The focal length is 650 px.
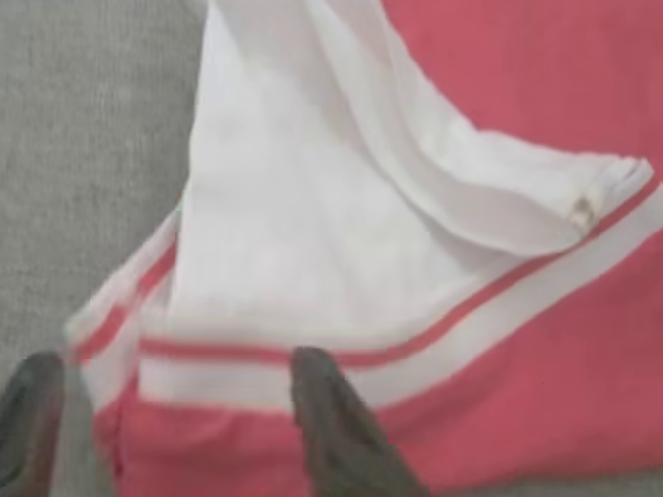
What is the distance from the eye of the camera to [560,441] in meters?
0.17

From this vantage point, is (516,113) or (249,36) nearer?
(249,36)

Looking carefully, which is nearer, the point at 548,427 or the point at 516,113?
the point at 548,427

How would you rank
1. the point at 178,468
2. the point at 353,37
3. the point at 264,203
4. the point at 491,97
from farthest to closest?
the point at 491,97 > the point at 353,37 > the point at 264,203 > the point at 178,468

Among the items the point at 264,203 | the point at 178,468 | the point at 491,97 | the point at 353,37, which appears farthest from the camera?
the point at 491,97

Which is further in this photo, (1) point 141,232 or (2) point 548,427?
(2) point 548,427

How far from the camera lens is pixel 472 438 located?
0.16 m

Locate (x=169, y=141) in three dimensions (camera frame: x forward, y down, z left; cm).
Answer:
(16.4, -2.8, 4.1)

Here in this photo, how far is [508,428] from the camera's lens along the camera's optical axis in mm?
169

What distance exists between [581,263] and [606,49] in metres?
0.10

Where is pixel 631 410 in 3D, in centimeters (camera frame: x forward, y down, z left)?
(18.7, 4.3, -7.7)

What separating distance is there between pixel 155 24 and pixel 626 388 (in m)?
0.16

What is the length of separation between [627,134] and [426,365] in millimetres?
121

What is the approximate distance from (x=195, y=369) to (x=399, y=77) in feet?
0.31

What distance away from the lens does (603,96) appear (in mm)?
240

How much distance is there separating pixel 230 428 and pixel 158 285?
0.101 feet

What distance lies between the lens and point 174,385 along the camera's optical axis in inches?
4.53

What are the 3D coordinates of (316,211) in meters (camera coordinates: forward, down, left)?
(0.151, -0.008, 0.004)

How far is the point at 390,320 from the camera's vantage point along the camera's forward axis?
153 mm

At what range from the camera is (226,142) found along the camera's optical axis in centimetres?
14.1

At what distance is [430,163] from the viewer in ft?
0.57

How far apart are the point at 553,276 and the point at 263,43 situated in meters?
0.10

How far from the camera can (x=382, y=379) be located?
0.483ft
